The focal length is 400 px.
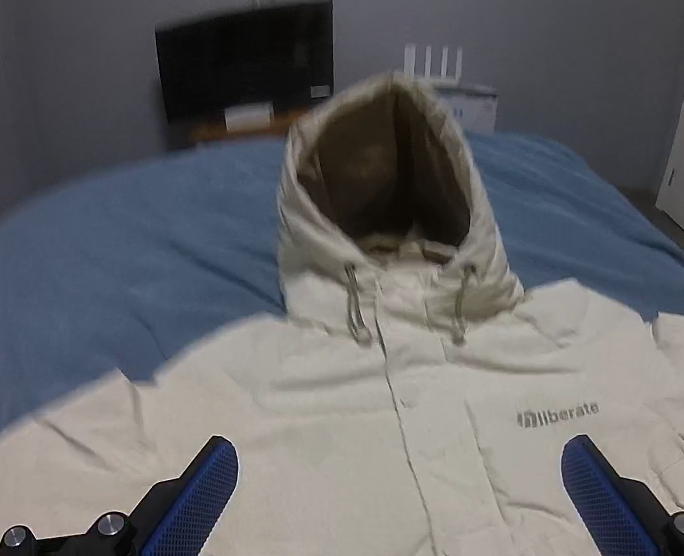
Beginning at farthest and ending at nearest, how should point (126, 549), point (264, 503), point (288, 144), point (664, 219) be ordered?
1. point (664, 219)
2. point (288, 144)
3. point (264, 503)
4. point (126, 549)

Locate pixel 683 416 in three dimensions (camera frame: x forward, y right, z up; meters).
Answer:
(0.277, 0.345, -0.132)

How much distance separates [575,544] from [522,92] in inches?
74.13

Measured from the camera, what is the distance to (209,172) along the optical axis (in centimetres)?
85.3

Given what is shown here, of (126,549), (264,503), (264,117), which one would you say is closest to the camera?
(126,549)

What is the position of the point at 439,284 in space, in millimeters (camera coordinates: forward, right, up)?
(414, 103, -6)

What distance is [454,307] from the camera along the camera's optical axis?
0.401m

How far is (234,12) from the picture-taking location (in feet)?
4.219

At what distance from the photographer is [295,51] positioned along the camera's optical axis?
4.635 ft

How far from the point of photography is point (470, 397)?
349 mm

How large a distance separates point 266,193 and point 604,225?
607 mm

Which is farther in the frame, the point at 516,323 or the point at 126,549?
the point at 516,323

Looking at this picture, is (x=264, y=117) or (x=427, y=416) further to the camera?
(x=264, y=117)

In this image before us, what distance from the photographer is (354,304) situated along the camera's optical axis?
41.9cm

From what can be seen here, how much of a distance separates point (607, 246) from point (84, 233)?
0.966 meters

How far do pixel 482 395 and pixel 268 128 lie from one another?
134.7cm

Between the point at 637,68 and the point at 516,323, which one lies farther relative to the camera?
the point at 637,68

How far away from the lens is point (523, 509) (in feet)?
0.821

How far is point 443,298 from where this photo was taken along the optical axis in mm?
406

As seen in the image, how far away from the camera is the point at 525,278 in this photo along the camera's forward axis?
0.503m

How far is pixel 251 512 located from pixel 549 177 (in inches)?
30.60

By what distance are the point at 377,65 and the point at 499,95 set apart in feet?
1.907

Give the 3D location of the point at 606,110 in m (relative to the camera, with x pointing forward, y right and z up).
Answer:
(1.651, 1.350, 0.959)
